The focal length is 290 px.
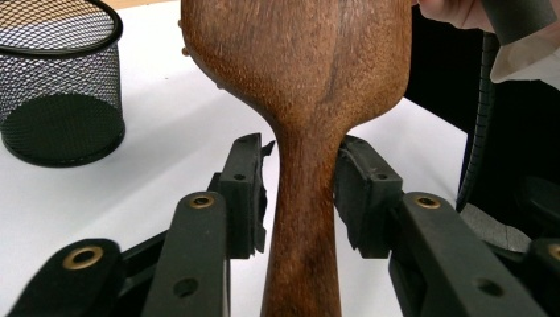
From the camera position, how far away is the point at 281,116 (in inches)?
3.66

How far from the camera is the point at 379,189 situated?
77mm

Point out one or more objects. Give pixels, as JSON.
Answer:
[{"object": "mesh cup", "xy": [60, 85]}]

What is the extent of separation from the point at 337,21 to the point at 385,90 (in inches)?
1.08

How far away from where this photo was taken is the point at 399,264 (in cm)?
7.3

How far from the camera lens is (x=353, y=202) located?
84 mm

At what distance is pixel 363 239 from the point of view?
8.2 cm

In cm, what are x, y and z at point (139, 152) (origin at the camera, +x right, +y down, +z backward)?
(-12.2, -0.5, -24.7)

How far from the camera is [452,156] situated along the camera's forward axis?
412mm

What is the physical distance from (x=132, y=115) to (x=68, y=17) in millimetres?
91

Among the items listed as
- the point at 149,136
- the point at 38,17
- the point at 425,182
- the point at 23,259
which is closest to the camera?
the point at 23,259

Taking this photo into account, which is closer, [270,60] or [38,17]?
[270,60]

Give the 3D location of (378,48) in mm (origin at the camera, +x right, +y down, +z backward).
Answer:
(32, -36, -94)

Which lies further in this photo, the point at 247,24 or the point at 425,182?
the point at 425,182

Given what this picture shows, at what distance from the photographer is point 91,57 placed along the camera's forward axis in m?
0.171

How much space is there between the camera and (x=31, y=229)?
0.597 ft

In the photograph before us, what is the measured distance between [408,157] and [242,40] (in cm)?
33.7
